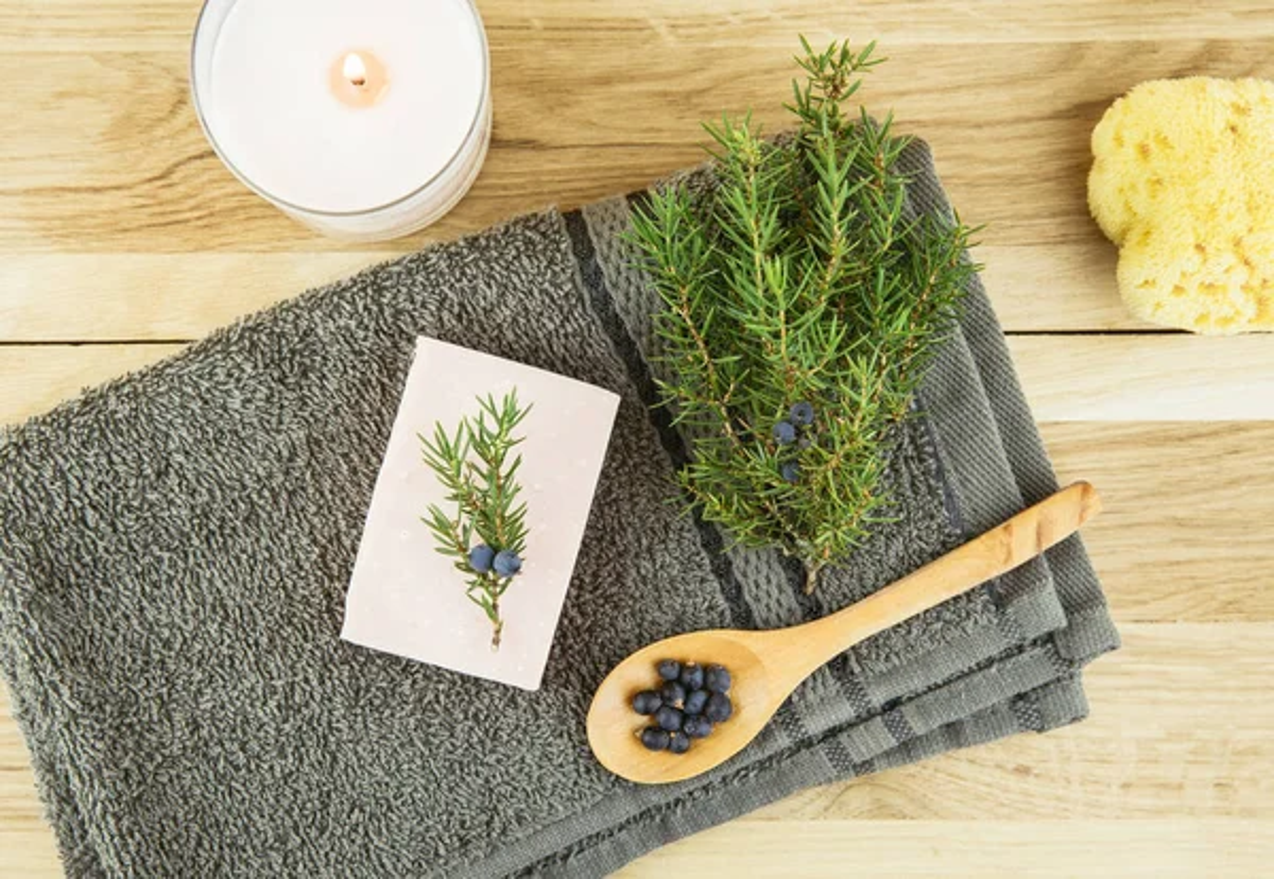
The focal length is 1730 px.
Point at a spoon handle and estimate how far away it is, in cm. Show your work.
Location: (948, 576)
Edges: (793, 659), (1098, 497)
Span in pixels = sqrt((1098 - 793)**2 + (659 - 497)**2) = 345 px
Actual span ~ 9.6 cm
Distance from the camera = focal length * actual span / span in pixels = 1730 * 9.6 / 345 = 48.1 cm
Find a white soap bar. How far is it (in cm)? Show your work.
Location: (408, 487)
Edges: (429, 661), (527, 368)
Span in pixels = sqrt((527 - 429)**2 + (661 - 368)**2) = 309 px
Actual span ~ 8.6 cm
Distance from the camera = focal length * actual span / span in pixels = 1730 * 8.6 / 309 = 48.1 cm
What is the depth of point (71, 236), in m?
0.51
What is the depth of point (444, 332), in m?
0.48
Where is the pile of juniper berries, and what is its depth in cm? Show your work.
Location: (684, 705)
Edges: (642, 742), (725, 669)
Span in pixels = sqrt((725 - 642)**2 + (742 - 669)**2) = 111 px
Actual span ~ 3.0 cm
Distance from the camera = focal length * actual span / span in pixels = 1730 * 3.0 / 111 = 46.8 cm
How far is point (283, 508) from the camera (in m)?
0.48
